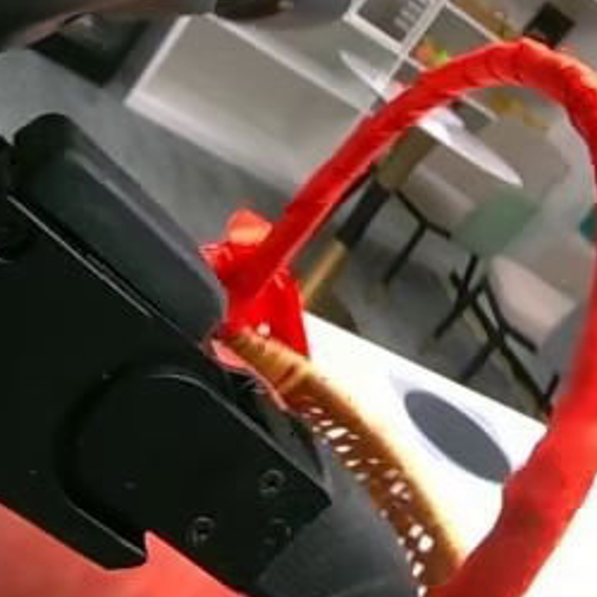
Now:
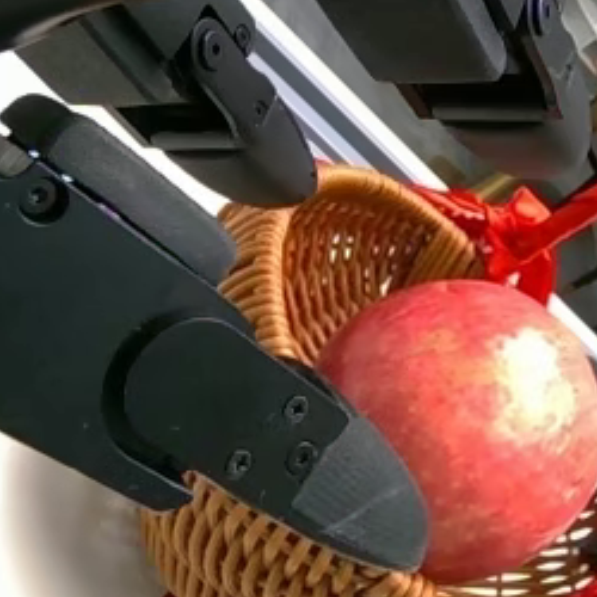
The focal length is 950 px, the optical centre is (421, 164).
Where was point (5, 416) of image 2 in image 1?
on the gripper
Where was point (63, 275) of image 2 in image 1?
on the gripper
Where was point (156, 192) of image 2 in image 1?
on the gripper
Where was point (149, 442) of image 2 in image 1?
on the gripper
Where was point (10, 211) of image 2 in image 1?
on the gripper
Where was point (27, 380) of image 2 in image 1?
on the gripper
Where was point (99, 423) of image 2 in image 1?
on the gripper
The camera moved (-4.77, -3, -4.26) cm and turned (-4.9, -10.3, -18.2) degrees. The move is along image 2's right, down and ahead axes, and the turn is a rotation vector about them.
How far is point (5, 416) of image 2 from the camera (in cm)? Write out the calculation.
Match in image 1: it moves with the camera, so can't triangulate
Depth ≈ 8.6 cm
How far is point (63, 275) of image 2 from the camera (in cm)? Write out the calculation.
Match in image 1: it moves with the camera, so can't triangulate
Depth ≈ 8.8 cm
